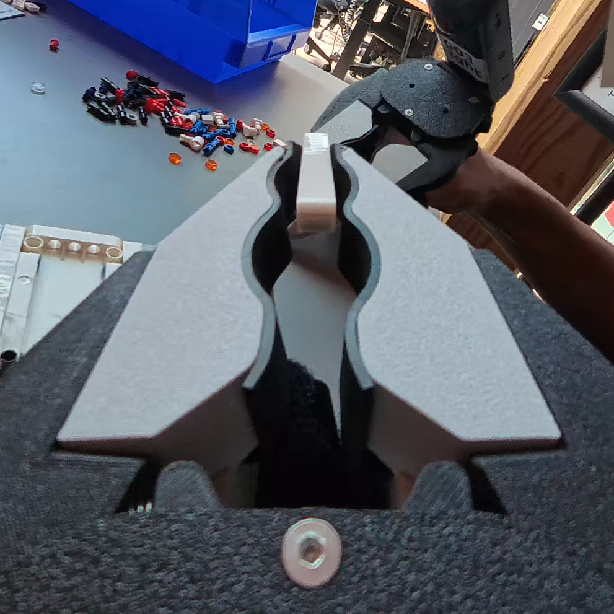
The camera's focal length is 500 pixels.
What's the range from the camera to the spot at (532, 386)?
0.074 metres
What's the range from the camera to the spot at (66, 246)?
0.222 metres
What's the range from the camera to the spot at (59, 109)?
0.298 metres
What's the range from the camera to the spot at (544, 324)?
0.082 metres
What's the range from the camera to the spot at (18, 120)?
0.274 metres
What's the range from the camera to the spot at (334, 212)?
0.114 metres
How far off is the spot at (248, 157) from whoever took this picture?
0.359 metres
